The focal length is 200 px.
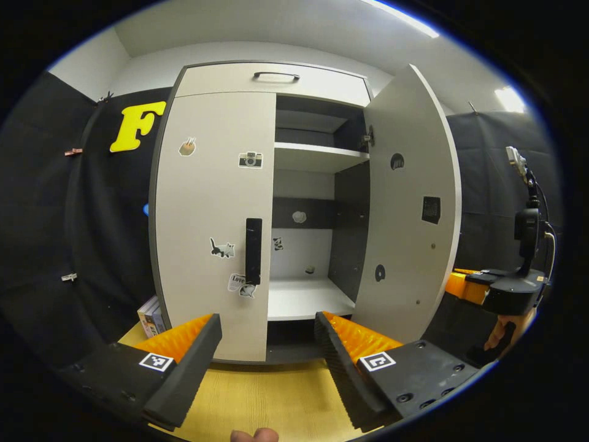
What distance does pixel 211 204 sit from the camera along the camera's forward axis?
0.375m

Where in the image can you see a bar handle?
(276,73)

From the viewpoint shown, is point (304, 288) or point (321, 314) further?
point (304, 288)

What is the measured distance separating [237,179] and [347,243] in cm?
41.9

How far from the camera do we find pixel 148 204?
0.337m

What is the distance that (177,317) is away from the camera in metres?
0.380

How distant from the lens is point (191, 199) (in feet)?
1.194

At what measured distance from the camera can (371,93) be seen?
43.1 centimetres

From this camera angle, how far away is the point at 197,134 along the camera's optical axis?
35.3cm

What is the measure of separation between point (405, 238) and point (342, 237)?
1.167 ft

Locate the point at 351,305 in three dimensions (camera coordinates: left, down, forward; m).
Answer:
(-0.177, 0.282, 0.528)

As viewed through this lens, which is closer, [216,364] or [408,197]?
[408,197]

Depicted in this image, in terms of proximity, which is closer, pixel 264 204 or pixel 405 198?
pixel 405 198

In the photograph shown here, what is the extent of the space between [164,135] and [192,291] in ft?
1.347

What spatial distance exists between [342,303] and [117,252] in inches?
38.36

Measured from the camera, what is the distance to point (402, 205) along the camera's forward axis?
0.330 metres

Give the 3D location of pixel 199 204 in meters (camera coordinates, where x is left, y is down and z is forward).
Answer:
(0.192, -0.038, 0.369)

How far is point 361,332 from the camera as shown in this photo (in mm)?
107
